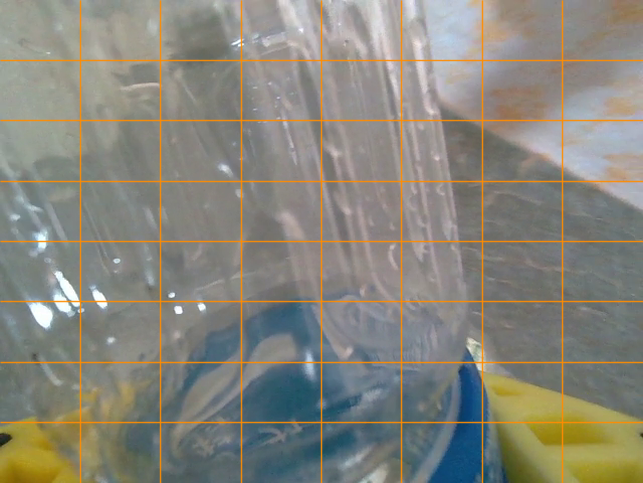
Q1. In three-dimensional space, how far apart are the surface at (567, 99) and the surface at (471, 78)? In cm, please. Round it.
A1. 9

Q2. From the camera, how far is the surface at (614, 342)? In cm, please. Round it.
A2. 38

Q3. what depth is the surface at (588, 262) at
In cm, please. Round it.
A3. 40

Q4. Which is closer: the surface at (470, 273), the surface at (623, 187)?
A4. surface at (470, 273)

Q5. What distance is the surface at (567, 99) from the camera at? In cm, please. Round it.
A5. 37

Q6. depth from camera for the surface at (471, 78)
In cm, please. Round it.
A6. 39

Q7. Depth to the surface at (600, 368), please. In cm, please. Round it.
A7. 37

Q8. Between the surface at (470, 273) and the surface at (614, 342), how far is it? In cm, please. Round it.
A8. 17

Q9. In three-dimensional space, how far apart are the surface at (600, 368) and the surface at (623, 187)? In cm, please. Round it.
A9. 21

